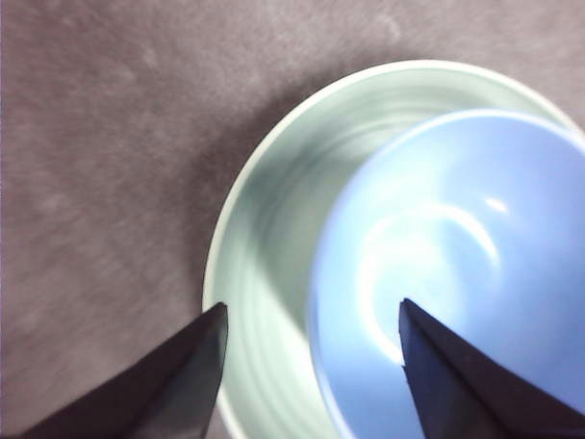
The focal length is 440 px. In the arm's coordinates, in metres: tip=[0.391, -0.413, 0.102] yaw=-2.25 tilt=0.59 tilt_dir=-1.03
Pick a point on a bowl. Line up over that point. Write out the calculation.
Bowl: at (481, 266)
Going straight down, the gripper lands at: (306, 311)
Offset right in the image ≈ 0.094 m
Offset up in the image ≈ 0.018 m
Image right, in the arm's axes = (cos(yaw), sin(yaw)) = (cos(-2.25), sin(-2.25)) = (-0.628, -0.778)
Image up, in the arm's axes = (-sin(yaw), cos(yaw)) = (0.778, -0.628)
Move = offset right × image right + offset up × image up = 0.094 × (-0.628, -0.778) + 0.018 × (0.778, -0.628) = (-0.045, -0.084) m
Goal = tip + move = (0.391, -0.413) + (-0.045, -0.084) = (0.346, -0.497) m
Distance to move = √((-0.045)² + (-0.084)²) = 0.095 m
Already lined up (within 0.02 m)? 0.095 ≥ 0.02, so no
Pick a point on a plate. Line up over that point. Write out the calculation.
Plate: at (279, 217)
Going straight down, the gripper lands at: (306, 311)
Offset right in the image ≈ -0.003 m
Offset up in the image ≈ 0.039 m
Image right, in the arm's axes = (cos(yaw), sin(yaw)) = (cos(-2.25), sin(-2.25)) = (-0.628, -0.778)
Image up, in the arm's axes = (-sin(yaw), cos(yaw)) = (0.778, -0.628)
Move = offset right × image right + offset up × image up = -0.003 × (-0.628, -0.778) + 0.039 × (0.778, -0.628) = (0.032, -0.022) m
Goal = tip + move = (0.391, -0.413) + (0.032, -0.022) = (0.423, -0.435) m
Distance to move = √(0.032² + (-0.022)²) = 0.039 m
Already lined up (within 0.02 m)? 0.039 ≥ 0.02, so no
